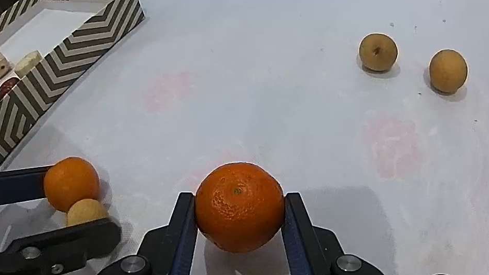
If a horizontal line sweeps up the photo from its bottom edge, which would it touch first, the orange near <240, 204> or the small yellow-brown fruit near <448, 66>?
the orange
After img = np.fliplr(img), which side of the small yellow-brown fruit near <448, 66> is the orange near <240, 204> on, right or left?
right
Would the small yellow-brown fruit near <448, 66> have a smaller row number than the orange near <240, 204> in an image array where row 0 is the top?
yes
In the camera image, is it false that the orange near <240, 204> isn't on the small yellow-brown fruit near <448, 66>'s left?
yes
